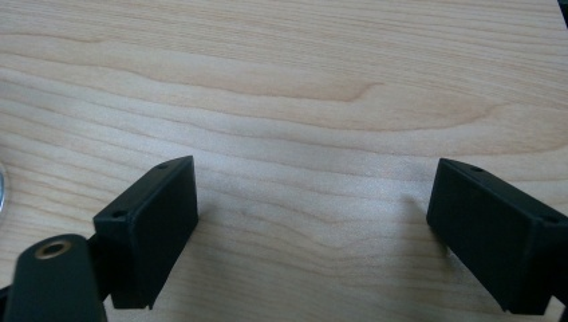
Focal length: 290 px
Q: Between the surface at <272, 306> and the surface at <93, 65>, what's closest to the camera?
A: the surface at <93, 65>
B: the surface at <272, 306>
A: B: the surface at <272, 306>
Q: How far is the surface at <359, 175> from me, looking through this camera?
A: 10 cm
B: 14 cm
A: B: 14 cm
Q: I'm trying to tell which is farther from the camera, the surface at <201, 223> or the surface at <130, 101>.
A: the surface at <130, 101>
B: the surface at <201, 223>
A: A: the surface at <130, 101>
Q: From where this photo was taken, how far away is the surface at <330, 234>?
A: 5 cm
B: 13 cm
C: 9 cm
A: B: 13 cm
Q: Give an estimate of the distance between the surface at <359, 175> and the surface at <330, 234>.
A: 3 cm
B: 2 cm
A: A: 3 cm
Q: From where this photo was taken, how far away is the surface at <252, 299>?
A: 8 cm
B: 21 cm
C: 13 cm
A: C: 13 cm
